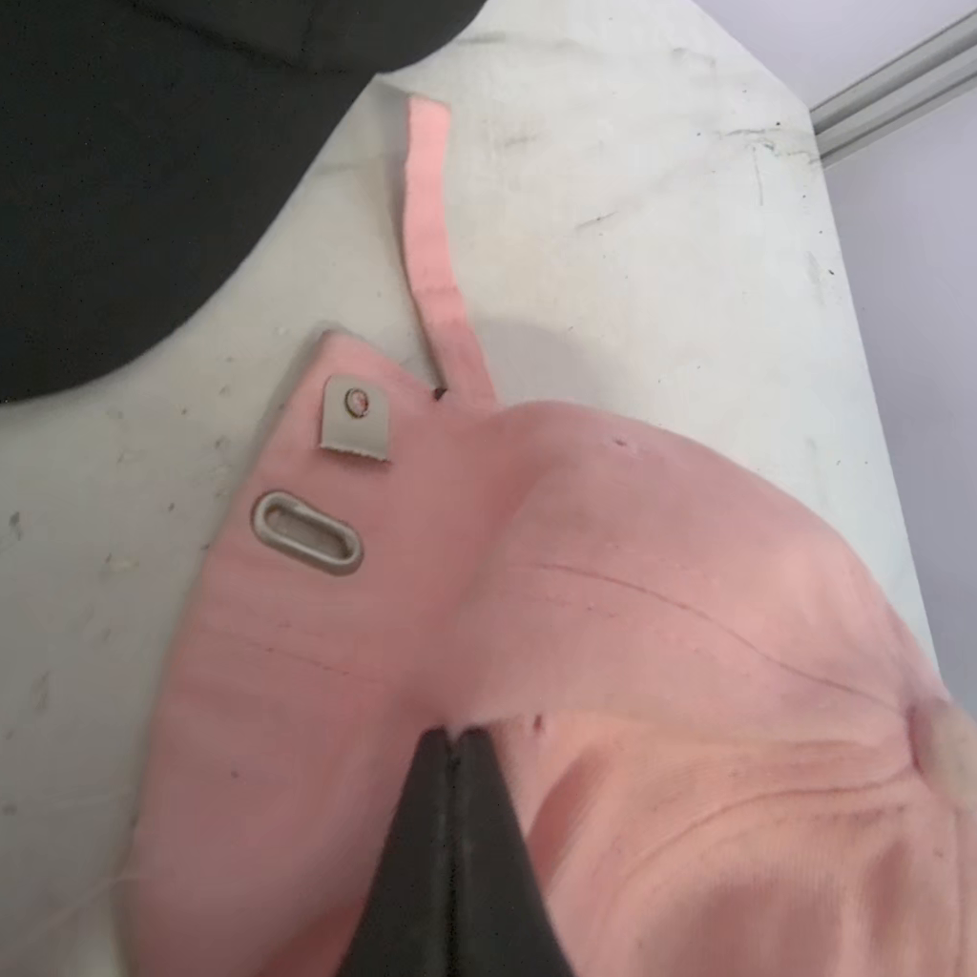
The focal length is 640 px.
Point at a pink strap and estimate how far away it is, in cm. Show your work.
Location: (427, 122)
Edge pixels: (412, 97), (462, 400)
Apparent size = sqrt((462 - 412)^2 + (400 - 97)^2) = 307 px
Physical size ≈ 8.8 cm
Depth = focal length * physical size / apparent size = 640 * 8.8 / 307 = 18.3 cm
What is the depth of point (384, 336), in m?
0.17
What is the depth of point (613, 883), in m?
0.10
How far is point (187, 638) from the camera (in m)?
0.12
